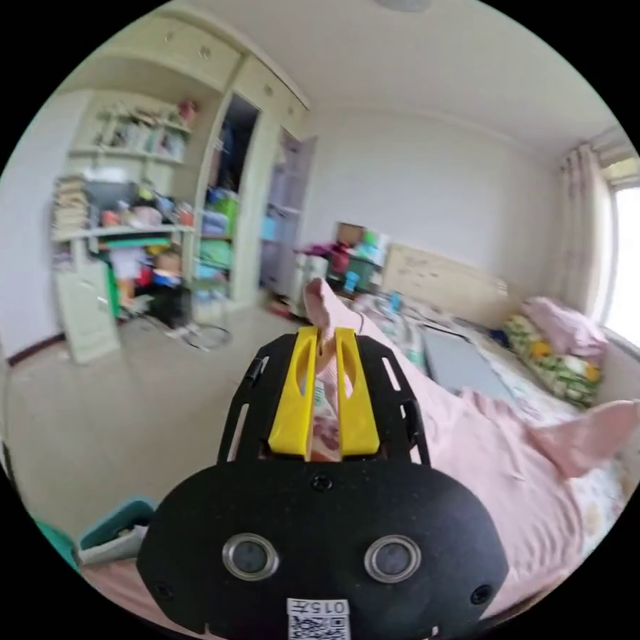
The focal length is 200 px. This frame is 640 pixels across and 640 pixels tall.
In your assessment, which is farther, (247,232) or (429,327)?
(247,232)

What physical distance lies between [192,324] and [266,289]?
5.637 ft

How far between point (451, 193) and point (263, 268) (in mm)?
3722

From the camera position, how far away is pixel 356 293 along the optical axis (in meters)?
2.908

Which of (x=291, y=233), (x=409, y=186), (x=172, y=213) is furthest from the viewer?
(x=291, y=233)

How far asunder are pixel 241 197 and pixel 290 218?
1.128 metres

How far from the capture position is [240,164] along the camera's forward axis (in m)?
2.692

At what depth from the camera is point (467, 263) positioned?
2.641 metres

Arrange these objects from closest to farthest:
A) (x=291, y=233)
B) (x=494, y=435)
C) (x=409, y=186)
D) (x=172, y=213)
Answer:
1. (x=494, y=435)
2. (x=172, y=213)
3. (x=409, y=186)
4. (x=291, y=233)

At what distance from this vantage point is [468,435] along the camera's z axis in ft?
2.108

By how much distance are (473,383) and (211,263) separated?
11.614 ft

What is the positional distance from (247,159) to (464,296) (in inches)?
167.31

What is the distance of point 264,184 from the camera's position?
308.9 centimetres

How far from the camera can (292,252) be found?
3851mm

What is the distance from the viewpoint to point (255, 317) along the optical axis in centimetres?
328.0

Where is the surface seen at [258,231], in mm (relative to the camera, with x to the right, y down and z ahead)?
(-1119, -1600, 3361)

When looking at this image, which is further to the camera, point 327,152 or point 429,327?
point 327,152

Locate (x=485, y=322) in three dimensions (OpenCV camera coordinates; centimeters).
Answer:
(269.7, 3.1, 260.5)

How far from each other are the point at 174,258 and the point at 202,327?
1066mm

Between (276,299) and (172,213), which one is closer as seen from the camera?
(172,213)

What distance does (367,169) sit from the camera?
2.942 meters

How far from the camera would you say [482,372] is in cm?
125.5

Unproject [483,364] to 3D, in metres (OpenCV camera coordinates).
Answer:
(1.459, 0.389, 1.408)
